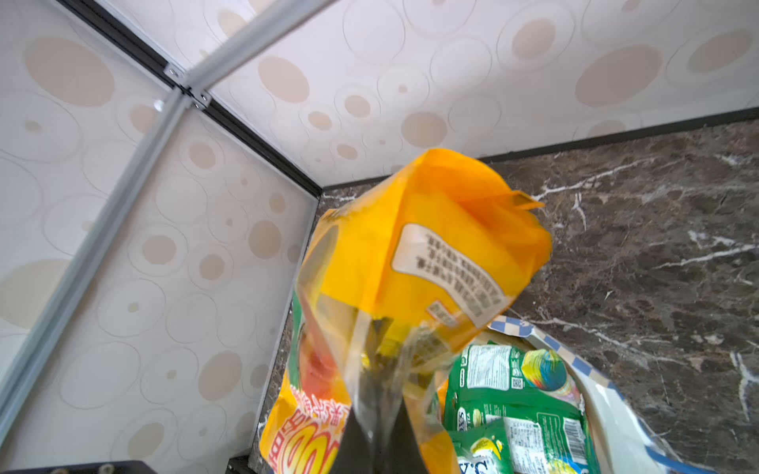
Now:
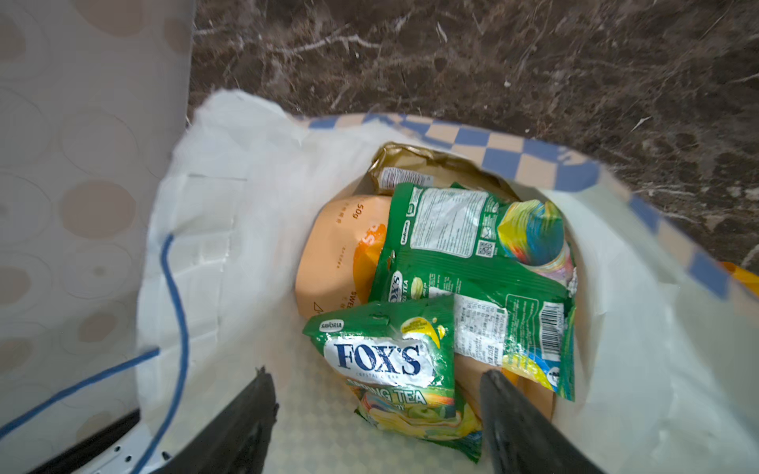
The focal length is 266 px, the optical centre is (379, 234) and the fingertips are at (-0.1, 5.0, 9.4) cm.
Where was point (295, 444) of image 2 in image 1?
out of view
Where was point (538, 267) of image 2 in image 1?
[552, 392]
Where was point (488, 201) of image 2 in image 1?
[512, 351]
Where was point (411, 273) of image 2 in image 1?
[471, 407]
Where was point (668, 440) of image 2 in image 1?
out of view
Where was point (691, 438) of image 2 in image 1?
out of view
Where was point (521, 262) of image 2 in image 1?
[540, 389]
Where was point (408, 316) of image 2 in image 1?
[474, 439]
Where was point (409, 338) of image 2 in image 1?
[478, 456]
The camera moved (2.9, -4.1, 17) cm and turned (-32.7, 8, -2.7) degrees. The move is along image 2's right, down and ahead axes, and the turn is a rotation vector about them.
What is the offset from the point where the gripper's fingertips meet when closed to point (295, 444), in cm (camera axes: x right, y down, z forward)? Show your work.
Same point in image 1: out of view, so can't triangulate
Depth by eye ≈ 22.7 cm
Right of the camera ≈ -7.1 cm
Down from the camera ≈ 16.8 cm
From the fingertips = (right, down, depth) - fingertips = (-7.1, 16.8, 22.7) - (-0.1, 5.0, 9.4) = (-7.0, 11.8, 13.3) cm
Would the fingertips close on that exact spot? no
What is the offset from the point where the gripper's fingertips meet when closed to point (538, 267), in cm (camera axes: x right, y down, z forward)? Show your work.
Same point in image 1: (552, 392)
Lens distortion: small, but non-square pixels can throw off triangulation
Depth by eye ≈ 18.5 cm
Right of the camera = (x - centre x) * depth / focal length = (538 - 379) * 18.5 / 266 = 11.1 cm
Down from the camera = (y - centre y) * depth / focal length = (267 - 234) * 18.5 / 266 = 2.3 cm
From the fingertips = (right, down, depth) - fingertips = (11.1, 2.3, 18.5) - (-0.1, 5.0, 9.4) = (11.2, -2.7, 9.1) cm
Would the fingertips close on that exact spot? no
